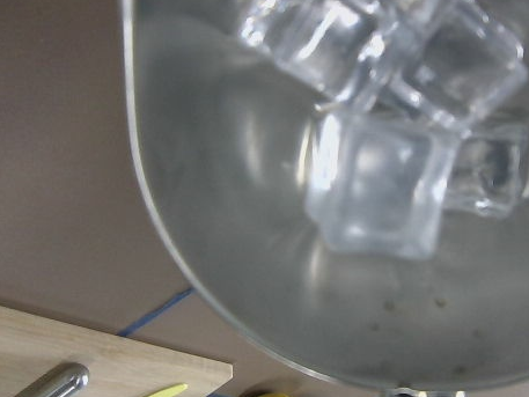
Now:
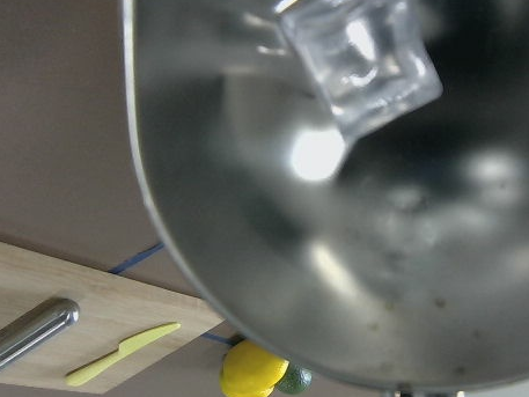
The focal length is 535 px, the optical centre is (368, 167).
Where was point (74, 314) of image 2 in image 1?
[84, 378]
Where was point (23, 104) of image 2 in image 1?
[38, 178]
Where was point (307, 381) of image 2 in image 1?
out of view
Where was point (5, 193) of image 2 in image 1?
[19, 262]
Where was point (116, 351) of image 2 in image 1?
out of view
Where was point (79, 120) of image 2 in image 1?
[89, 190]
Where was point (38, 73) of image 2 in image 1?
[52, 149]
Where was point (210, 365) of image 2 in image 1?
out of view
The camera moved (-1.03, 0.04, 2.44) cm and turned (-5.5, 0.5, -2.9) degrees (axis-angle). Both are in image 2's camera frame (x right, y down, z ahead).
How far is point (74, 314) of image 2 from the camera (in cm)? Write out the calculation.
In image 1: (84, 378)
Lens distortion: small
Without the rotation = (84, 378) rotated by (5.5, -0.5, 2.9) degrees = (78, 307)
Shift in y = 307 - 314 = -7 px, too small to triangulate
Depth by eye ≈ 49.3 cm
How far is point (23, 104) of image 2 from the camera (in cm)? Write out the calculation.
In image 1: (38, 178)
Lens distortion: small
Without the rotation = (38, 178) rotated by (5.5, -0.5, 2.9) degrees = (31, 109)
Shift in x = 31 - 23 = 8 px, too small to triangulate
Depth by eye ≈ 33.7 cm
